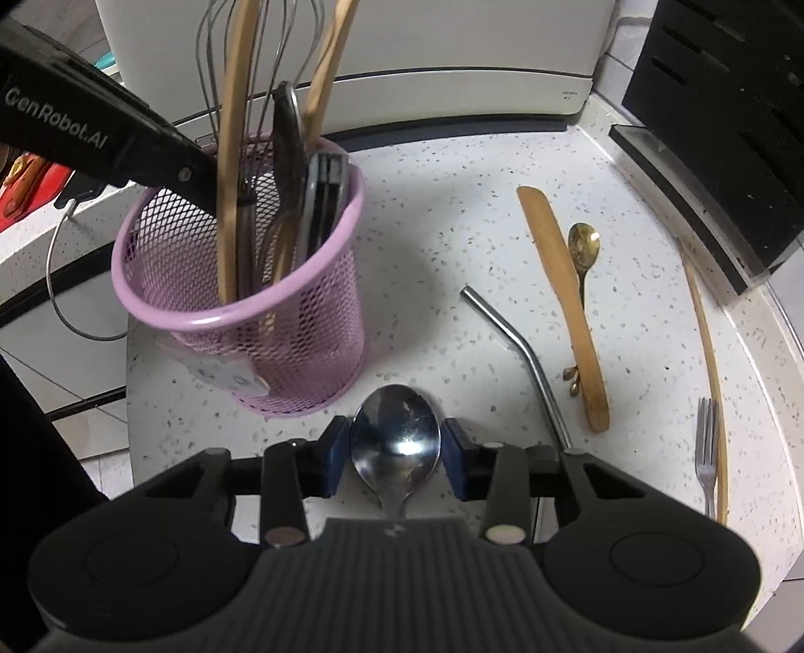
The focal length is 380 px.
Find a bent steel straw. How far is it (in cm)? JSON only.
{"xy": [523, 347], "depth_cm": 18.9}
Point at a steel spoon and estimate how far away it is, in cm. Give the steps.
Position in the image: (397, 427)
Endpoints: (366, 398), (424, 483)
Apparent span = √((424 - 366)² + (483 - 398)²) = 103 px
Physical span ≈ 4.2 cm
Depth = focal length · physical span / apparent span = 380 · 4.2 / 103 = 15.5 cm
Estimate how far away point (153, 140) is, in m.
0.080
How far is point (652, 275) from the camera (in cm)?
22.1
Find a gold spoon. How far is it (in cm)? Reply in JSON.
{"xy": [583, 251], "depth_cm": 21.7}
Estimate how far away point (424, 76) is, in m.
0.227
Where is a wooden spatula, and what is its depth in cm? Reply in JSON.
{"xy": [563, 302], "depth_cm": 20.4}
